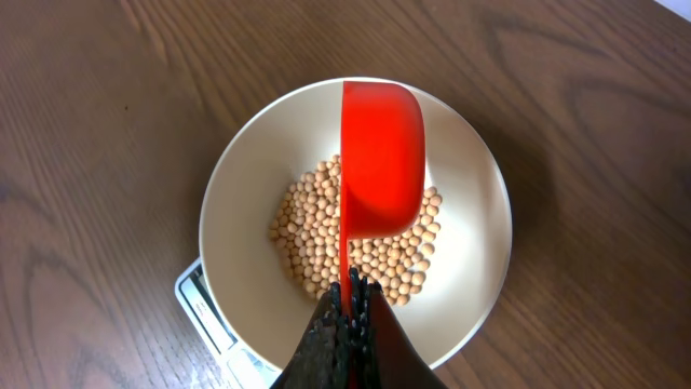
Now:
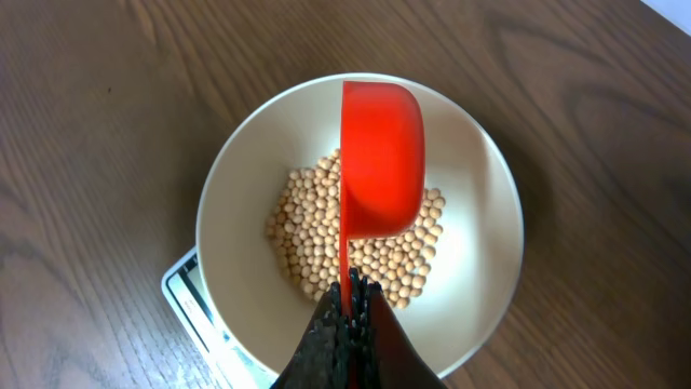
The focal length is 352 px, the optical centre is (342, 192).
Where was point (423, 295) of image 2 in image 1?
[423, 292]
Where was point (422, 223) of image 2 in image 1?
[420, 220]
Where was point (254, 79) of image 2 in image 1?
[258, 91]
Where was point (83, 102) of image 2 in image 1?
[103, 120]
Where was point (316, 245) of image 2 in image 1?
[318, 246]
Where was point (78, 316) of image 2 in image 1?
[99, 321]
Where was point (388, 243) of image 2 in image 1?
[386, 241]
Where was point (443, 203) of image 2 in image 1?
[440, 201]
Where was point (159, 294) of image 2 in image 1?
[172, 298]
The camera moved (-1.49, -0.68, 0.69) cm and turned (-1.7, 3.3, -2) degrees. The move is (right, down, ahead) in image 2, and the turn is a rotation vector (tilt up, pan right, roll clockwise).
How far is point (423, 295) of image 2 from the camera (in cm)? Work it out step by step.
Match in image 1: (423, 292)
Lens distortion: small
Corrected for the turn = (423, 292) rotated by (1.7, -3.3, 2) degrees = (398, 282)
Shift in x = 398 − 423 = -25 px
Pixels from centre = 398 − 342 = 56 px
Depth = (focal length × move right − pixels from centre × move ahead) ÷ shift = (352 × (-1.49) − 56 × 0.69) ÷ (-25) = (-524.48 − 38.64) ÷ (-25) = -563.12 ÷ (-25) = 22.5 cm
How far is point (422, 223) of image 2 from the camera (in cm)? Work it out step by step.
Match in image 1: (420, 220)
Lens distortion: small
Corrected for the turn = (420, 220) rotated by (1.7, -3.3, 2) degrees = (398, 212)
Shift in x = 398 − 422 = -24 px
Pixels from centre = 398 − 342 = 56 px
Depth = (focal length × move right − pixels from centre × move ahead) ÷ shift = (352 × (-1.49) − 56 × 0.69) ÷ (-24) = (-524.48 − 38.64) ÷ (-24) = -563.12 ÷ (-24) = 23.5 cm
